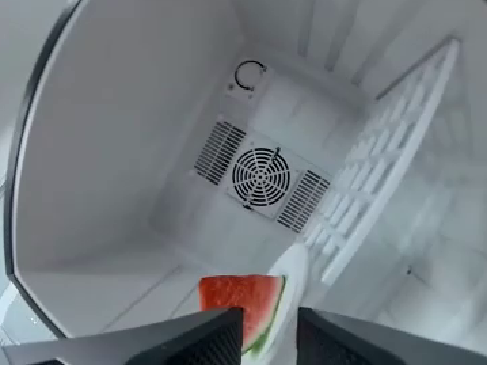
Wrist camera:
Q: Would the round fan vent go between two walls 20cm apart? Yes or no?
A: Yes
